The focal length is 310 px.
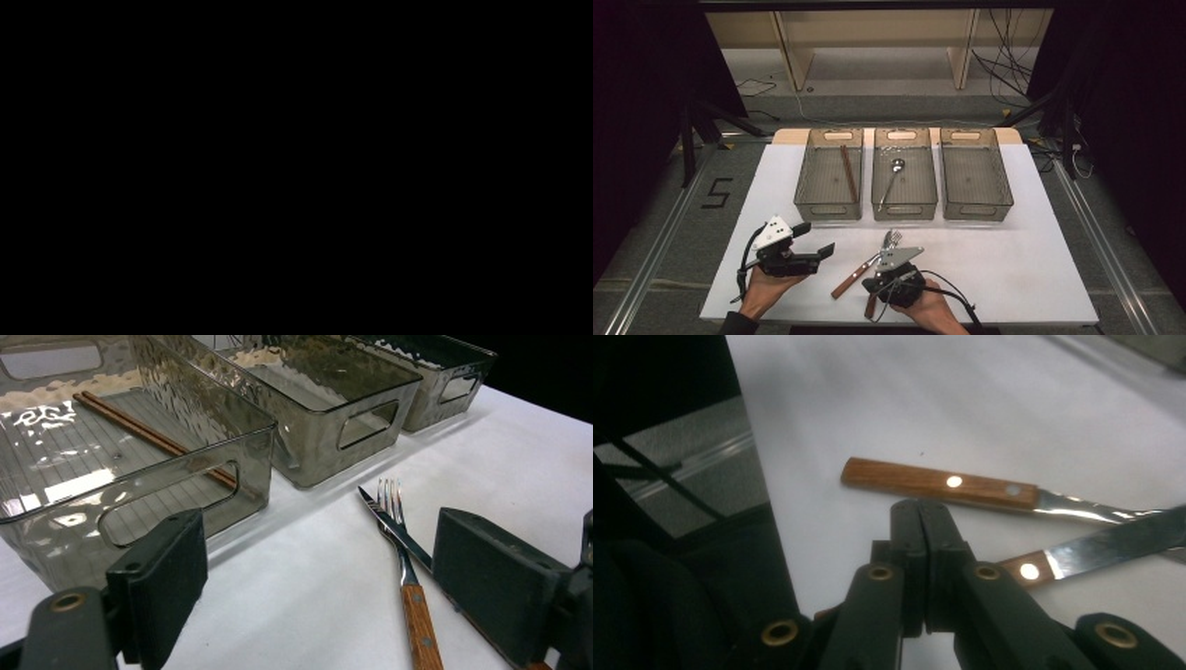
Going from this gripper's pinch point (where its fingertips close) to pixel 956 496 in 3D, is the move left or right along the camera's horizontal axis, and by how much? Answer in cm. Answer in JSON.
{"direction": "right", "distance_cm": 2.3}

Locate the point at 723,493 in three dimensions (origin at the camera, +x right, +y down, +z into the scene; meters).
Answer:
(-0.591, -0.032, 1.083)

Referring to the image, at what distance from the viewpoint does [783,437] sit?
0.202m

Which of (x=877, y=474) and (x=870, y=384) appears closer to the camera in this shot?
(x=877, y=474)

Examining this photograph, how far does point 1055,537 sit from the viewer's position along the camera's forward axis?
135 mm

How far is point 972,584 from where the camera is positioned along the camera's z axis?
0.214 ft

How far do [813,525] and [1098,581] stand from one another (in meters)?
0.133

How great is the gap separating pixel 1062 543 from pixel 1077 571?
0.012 metres

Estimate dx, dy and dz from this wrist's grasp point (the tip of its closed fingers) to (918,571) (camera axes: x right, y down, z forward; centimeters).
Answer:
(-0.2, 1.1, -3.7)

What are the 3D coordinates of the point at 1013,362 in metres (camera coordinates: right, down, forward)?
(0.083, -0.094, 0.201)

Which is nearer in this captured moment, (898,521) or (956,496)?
(898,521)

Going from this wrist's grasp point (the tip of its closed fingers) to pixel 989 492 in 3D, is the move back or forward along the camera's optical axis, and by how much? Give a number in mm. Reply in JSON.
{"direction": "forward", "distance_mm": 28}

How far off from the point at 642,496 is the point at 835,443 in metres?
1.314

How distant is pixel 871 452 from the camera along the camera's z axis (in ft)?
0.595

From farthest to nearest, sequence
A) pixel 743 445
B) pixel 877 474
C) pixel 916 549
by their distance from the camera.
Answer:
1. pixel 743 445
2. pixel 877 474
3. pixel 916 549

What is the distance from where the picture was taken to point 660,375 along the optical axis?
3.406 ft

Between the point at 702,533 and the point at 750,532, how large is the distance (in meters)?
0.081

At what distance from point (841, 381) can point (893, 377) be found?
39 mm

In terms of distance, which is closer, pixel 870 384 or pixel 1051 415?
pixel 1051 415

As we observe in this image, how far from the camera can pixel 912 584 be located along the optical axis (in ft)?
0.248

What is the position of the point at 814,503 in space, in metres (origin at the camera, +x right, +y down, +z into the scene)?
(-0.041, 0.000, 0.169)

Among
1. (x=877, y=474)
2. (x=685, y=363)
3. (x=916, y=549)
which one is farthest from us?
(x=685, y=363)

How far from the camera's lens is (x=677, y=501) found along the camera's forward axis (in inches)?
43.27

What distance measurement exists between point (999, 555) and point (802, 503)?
107mm

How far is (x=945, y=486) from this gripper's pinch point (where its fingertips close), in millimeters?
42

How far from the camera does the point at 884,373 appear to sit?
218 mm

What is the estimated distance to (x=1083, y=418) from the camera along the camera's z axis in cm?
16.7
